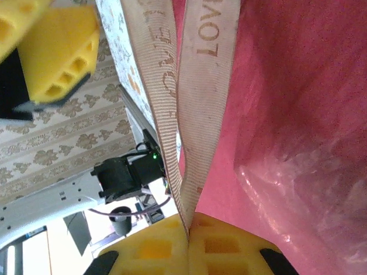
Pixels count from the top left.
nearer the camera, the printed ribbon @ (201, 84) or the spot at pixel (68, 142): The printed ribbon @ (201, 84)
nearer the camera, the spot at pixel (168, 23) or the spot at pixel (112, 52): The spot at pixel (168, 23)
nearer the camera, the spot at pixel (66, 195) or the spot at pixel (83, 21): The spot at pixel (83, 21)
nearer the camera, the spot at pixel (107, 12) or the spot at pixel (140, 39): The spot at pixel (140, 39)
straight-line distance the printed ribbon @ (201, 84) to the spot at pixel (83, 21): 84 millimetres
